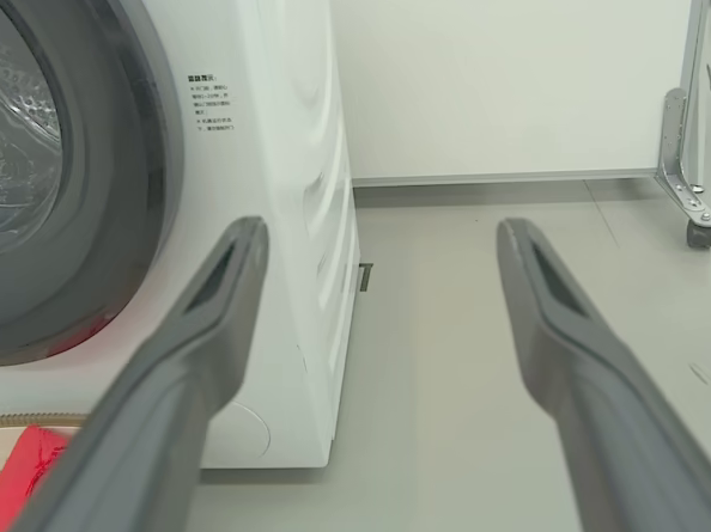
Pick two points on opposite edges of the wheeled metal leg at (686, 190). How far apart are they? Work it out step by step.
Actual size ≈ 27.0 cm
Edges: (664, 104), (701, 247)
Size in pixels = √((701 - 664)² + (247 - 104)²) = 148 px
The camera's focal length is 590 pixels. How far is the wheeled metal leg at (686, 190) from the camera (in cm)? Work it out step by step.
Distance from the camera = focal length × actual size / size in pixels = 590 × 27.0 / 148 = 107.6 cm
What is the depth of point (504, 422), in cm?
71.4
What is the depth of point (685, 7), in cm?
96.1
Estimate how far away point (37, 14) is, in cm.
40.0
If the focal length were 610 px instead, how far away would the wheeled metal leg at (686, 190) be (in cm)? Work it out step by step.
Distance from the camera = focal length × actual size / size in pixels = 610 × 27.0 / 148 = 111.3 cm
